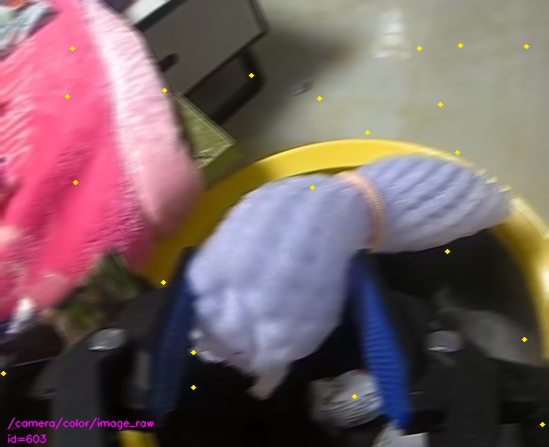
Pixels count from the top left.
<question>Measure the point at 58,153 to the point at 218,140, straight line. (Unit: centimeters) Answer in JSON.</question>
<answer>{"answer_cm": 12.0}</answer>
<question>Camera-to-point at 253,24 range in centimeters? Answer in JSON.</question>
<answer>{"answer_cm": 94.9}</answer>
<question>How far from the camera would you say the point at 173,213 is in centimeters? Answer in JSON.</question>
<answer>{"answer_cm": 24.2}</answer>
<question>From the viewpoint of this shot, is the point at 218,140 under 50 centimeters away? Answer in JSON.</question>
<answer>{"answer": true}</answer>
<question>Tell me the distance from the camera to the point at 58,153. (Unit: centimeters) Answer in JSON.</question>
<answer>{"answer_cm": 26.8}</answer>
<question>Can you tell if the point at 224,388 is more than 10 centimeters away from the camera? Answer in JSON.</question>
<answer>{"answer": true}</answer>
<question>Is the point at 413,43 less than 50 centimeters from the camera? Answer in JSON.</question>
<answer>{"answer": false}</answer>
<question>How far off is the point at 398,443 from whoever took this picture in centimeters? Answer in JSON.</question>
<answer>{"answer_cm": 31.6}</answer>
